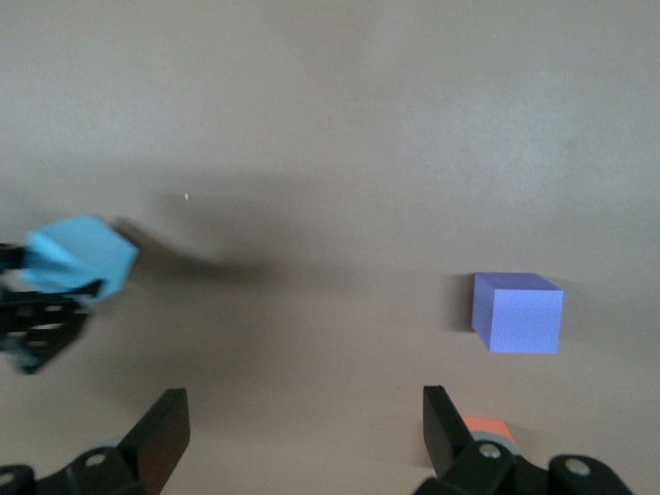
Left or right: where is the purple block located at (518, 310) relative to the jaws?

Right for the purple block located at (518, 310).

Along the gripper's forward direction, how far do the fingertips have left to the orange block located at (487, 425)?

The orange block located at (487, 425) is 25.0 cm ahead.

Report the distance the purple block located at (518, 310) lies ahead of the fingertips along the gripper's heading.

18.5 cm.

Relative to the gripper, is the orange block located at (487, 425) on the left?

no

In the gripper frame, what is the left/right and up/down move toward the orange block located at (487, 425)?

To line the gripper up with the orange block located at (487, 425) in its own frame, it should move 18.2 cm right and 16.3 cm down.

